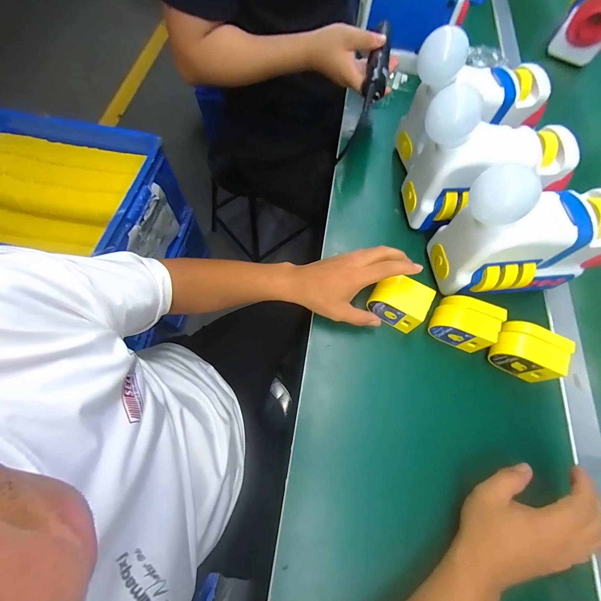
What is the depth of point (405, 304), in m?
0.368
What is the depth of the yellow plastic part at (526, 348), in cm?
37.3
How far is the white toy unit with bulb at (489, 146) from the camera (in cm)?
40.1
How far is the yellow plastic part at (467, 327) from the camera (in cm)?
39.2
